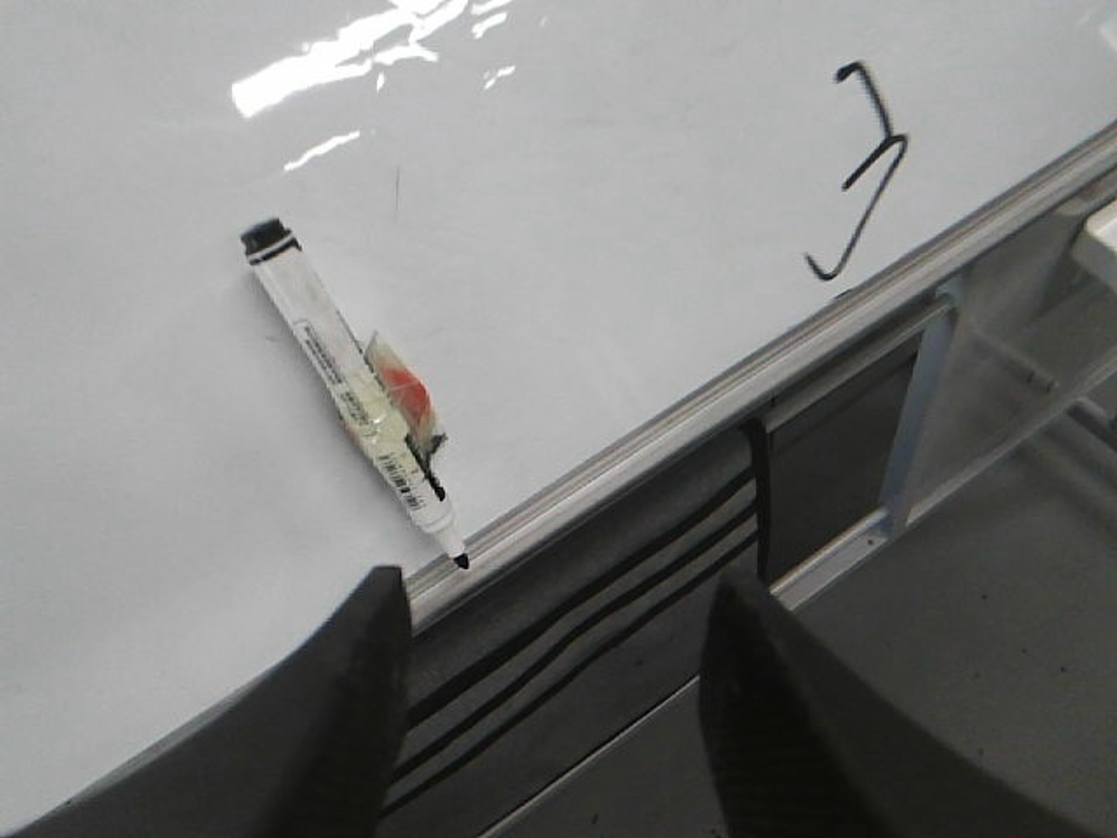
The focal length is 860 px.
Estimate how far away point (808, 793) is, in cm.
7.6
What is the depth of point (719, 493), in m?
0.48
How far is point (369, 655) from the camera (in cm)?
9.0
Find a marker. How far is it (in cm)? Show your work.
Pixel: (377, 426)
Edges: (256, 225), (464, 568)
Size in pixels = √((464 − 256)² + (568 − 225)²) = 401 px
Physical size ≈ 13.7 cm
Depth = focal length × physical size ÷ size in pixels = 860 × 13.7 ÷ 401 = 29.4 cm
